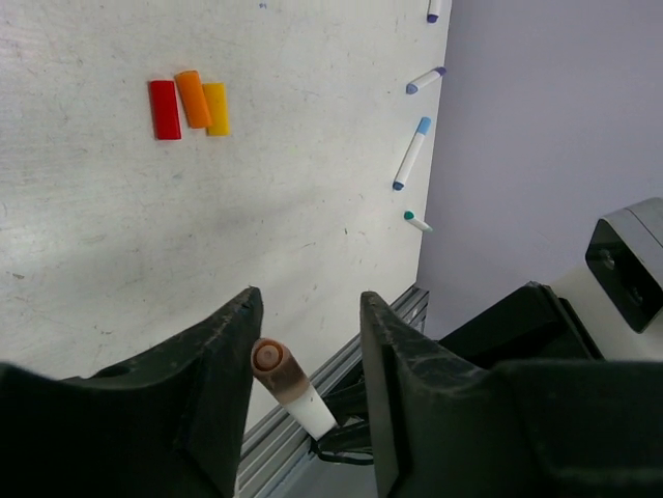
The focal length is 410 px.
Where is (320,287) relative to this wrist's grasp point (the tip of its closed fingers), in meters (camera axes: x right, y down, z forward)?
(0.002, 0.020, 0.275)

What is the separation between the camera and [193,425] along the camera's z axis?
0.256ft

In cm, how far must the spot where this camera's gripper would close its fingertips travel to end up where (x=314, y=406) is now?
4.4

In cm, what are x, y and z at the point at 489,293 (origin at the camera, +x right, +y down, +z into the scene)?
(29.5, 7.1, 72.1)

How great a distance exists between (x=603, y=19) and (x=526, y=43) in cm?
9.1

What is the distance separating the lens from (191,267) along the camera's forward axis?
0.266m

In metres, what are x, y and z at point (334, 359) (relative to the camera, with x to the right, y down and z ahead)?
(0.012, 0.129, 0.493)

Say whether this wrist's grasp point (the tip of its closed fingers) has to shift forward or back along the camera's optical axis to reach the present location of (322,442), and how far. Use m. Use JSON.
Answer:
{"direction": "forward", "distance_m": 0.040}

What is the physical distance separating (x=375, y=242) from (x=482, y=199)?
26.1cm

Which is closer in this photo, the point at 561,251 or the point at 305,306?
the point at 305,306

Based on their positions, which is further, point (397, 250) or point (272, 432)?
point (397, 250)

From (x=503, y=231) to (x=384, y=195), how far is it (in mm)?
278

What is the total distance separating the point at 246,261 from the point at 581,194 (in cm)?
54.1

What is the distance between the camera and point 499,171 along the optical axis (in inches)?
25.59

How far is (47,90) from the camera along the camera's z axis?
173mm

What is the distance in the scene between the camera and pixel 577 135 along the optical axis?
0.585m

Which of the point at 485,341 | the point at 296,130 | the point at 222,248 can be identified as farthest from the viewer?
the point at 296,130

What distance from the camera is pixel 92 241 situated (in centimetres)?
20.5

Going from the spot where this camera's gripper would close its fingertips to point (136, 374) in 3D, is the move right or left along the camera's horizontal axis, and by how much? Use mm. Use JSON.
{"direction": "left", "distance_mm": 29}

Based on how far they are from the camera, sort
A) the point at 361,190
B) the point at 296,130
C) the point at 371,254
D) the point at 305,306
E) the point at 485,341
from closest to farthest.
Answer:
the point at 485,341, the point at 296,130, the point at 305,306, the point at 361,190, the point at 371,254

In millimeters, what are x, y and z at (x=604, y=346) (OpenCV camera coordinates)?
(123, 41, 176)

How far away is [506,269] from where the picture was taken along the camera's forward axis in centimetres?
69.3

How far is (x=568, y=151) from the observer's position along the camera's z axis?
59.6 cm

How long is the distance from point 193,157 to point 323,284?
0.712ft

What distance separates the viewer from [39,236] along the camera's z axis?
18.4 centimetres

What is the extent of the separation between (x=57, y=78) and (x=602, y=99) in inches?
25.48
